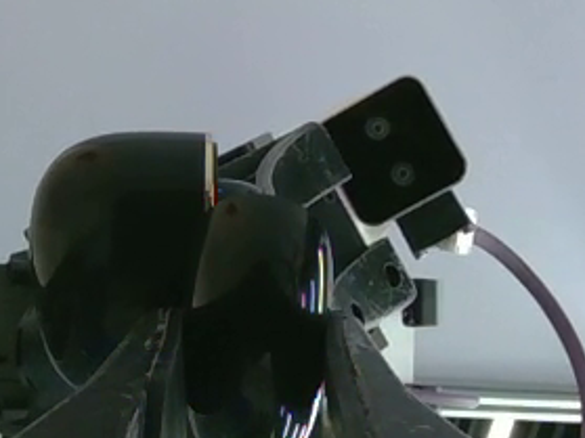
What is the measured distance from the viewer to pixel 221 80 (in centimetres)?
82.3

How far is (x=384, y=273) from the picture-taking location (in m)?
0.283

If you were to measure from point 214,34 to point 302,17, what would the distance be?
80 mm

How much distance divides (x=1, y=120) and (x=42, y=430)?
29.97 inches

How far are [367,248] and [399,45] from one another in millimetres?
584

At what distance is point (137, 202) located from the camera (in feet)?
0.460

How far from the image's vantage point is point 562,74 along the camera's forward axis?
0.880m

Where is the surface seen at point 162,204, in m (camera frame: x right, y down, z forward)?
(-0.020, -0.002, 0.140)

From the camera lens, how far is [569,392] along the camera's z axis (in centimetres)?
107.4

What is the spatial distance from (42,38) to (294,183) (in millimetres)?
582

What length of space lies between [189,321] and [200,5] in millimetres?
691

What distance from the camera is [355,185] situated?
31.7 centimetres

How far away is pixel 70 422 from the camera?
9.5 centimetres

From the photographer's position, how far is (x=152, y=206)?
0.140 m

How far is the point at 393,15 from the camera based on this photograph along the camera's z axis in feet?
2.698

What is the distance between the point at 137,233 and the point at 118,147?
0.015 m

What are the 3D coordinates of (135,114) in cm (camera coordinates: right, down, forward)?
(-14.5, -9.6, 82.5)

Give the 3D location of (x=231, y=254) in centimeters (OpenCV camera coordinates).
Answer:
(-0.9, 0.5, 12.9)
